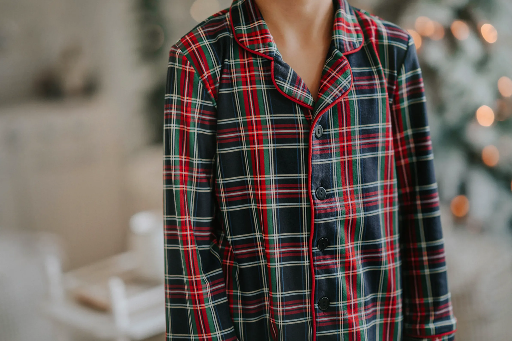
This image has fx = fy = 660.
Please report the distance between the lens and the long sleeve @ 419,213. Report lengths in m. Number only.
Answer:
0.985
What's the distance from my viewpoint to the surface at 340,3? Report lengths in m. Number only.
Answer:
0.948
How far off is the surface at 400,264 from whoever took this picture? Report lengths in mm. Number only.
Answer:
998
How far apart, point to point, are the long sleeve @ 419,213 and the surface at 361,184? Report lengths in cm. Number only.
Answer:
11.3
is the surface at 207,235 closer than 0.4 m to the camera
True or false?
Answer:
false
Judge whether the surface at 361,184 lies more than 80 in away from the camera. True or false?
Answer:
false
